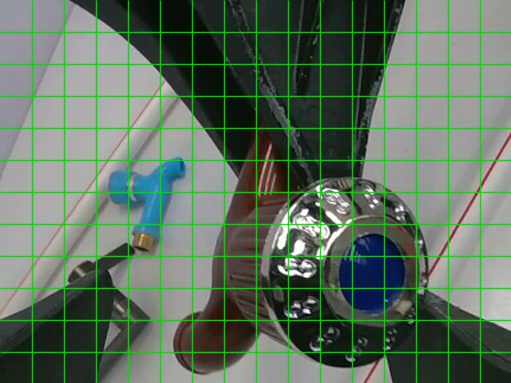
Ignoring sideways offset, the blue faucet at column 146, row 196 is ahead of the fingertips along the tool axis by 27.6 centimeters.
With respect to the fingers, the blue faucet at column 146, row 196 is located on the left.
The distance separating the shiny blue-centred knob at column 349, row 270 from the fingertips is 6.1 centimeters.
